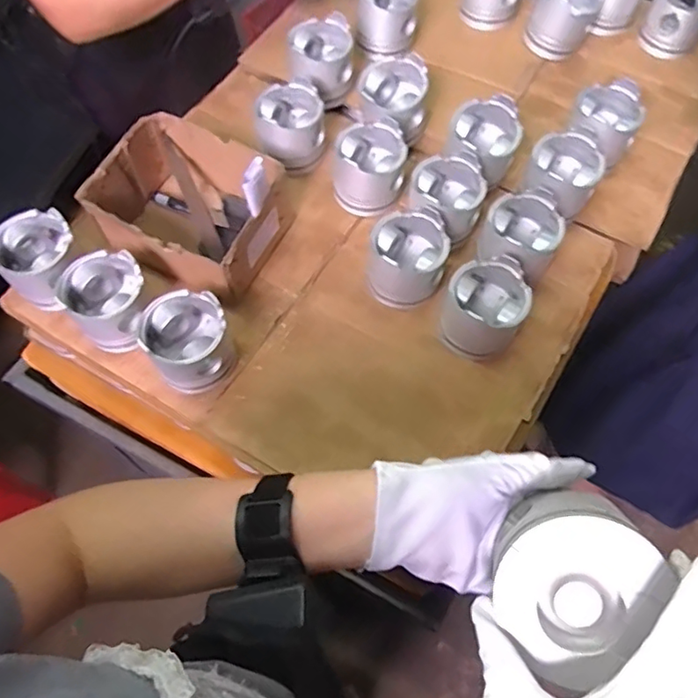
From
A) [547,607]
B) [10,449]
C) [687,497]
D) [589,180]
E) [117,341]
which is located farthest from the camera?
[10,449]

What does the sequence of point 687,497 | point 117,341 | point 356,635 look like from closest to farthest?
1. point 117,341
2. point 687,497
3. point 356,635

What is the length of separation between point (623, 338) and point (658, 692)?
73.0 cm

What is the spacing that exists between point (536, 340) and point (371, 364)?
0.21 m

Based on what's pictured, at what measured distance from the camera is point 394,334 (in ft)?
2.32

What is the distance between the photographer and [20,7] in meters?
1.08

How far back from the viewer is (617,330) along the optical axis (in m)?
0.94

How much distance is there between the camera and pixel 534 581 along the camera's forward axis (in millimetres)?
302

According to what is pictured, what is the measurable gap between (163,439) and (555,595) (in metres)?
0.61

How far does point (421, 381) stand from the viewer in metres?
0.68

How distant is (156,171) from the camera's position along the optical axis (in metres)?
0.79

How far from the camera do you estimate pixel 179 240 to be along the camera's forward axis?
0.74 meters

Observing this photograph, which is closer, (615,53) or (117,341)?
(117,341)

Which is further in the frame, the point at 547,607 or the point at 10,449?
the point at 10,449

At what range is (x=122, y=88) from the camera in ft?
3.34

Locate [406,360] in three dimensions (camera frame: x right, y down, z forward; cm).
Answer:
(7.1, 1.7, 69.0)

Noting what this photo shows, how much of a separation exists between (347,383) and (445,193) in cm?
29.7

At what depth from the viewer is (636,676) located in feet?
0.81

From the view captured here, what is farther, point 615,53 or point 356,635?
point 356,635

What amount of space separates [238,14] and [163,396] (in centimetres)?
60.4

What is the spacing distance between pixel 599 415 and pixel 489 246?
1.271 ft

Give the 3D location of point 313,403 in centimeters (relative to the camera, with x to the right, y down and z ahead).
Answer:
(-4.1, 6.6, 66.4)

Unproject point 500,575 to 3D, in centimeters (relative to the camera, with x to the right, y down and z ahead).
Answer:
(8.4, 12.5, 30.3)
